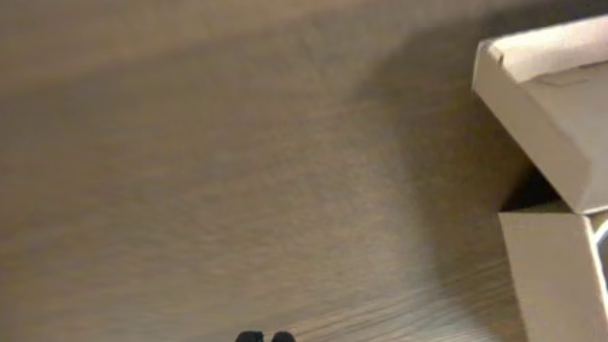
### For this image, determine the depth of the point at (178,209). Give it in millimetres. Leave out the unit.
366

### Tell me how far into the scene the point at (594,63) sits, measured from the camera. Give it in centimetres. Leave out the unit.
37.3

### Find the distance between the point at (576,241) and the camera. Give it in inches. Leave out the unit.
11.2

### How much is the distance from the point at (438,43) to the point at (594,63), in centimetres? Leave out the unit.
11.8

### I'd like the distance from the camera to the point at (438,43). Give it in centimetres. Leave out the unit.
39.4

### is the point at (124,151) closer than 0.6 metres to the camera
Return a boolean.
true

